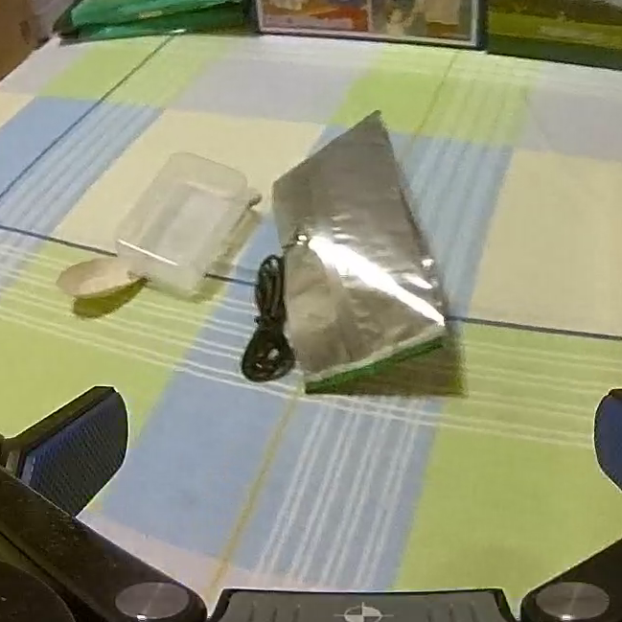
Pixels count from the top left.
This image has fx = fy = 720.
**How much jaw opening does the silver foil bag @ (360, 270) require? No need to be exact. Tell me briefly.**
Approximately 8 centimetres.

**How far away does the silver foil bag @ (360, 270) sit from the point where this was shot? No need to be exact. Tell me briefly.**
Around 38 centimetres.

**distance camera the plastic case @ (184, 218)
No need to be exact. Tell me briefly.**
The depth is 47 centimetres.

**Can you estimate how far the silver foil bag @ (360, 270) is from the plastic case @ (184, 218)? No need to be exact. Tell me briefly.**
Roughly 15 centimetres.

